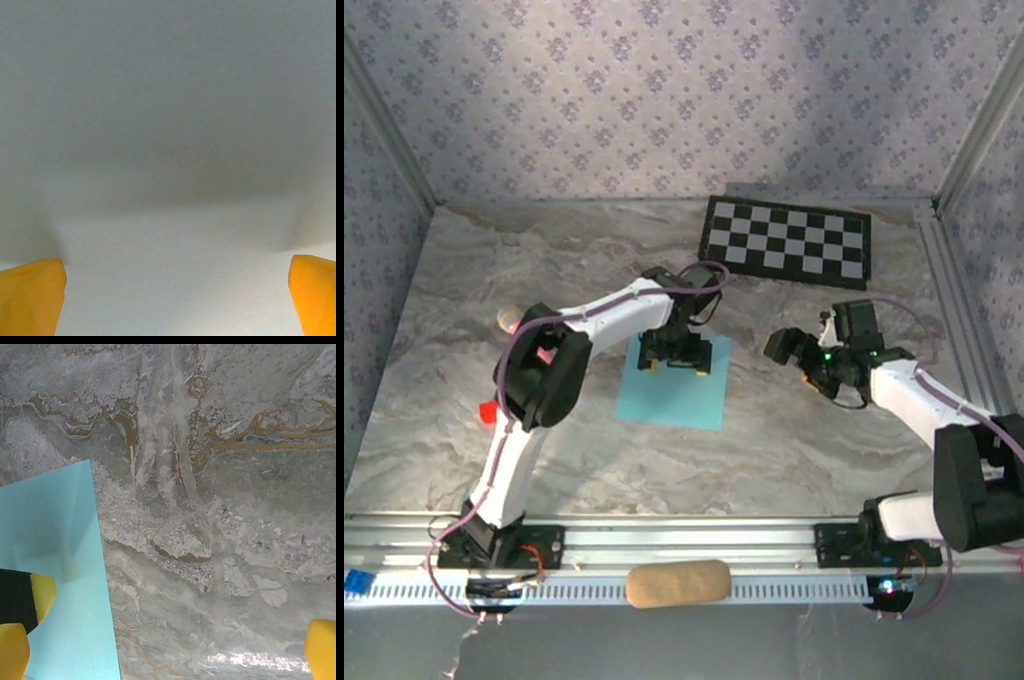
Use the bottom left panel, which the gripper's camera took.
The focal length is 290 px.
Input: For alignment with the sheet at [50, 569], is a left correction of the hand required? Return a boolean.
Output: True
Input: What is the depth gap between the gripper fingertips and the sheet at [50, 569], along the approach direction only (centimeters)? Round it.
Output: 14
